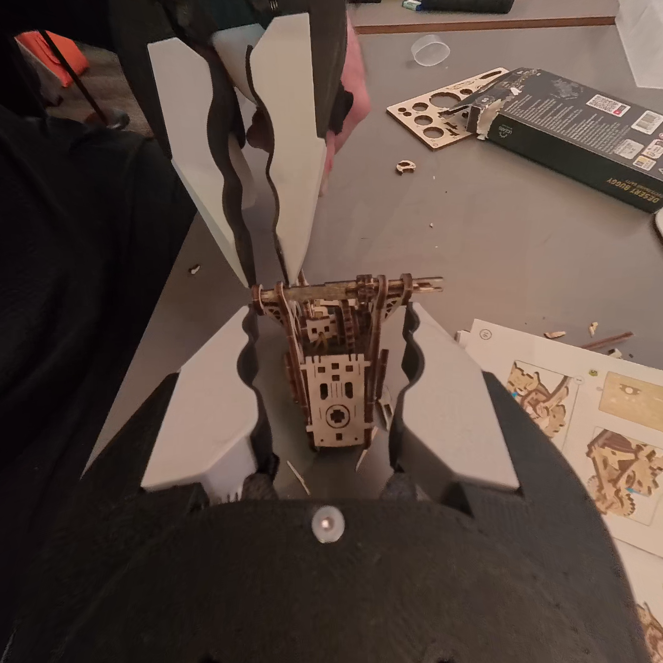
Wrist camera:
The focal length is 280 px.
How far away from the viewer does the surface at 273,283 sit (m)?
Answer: 0.221 meters
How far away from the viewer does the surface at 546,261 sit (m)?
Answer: 0.216 meters
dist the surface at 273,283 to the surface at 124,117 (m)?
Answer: 2.171 meters
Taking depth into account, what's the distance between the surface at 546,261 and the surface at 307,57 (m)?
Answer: 0.213 meters
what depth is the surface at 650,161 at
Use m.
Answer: 0.222 meters
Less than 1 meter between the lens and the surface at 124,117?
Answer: no
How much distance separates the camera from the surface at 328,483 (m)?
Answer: 0.157 meters
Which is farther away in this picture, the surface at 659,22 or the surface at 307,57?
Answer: the surface at 659,22
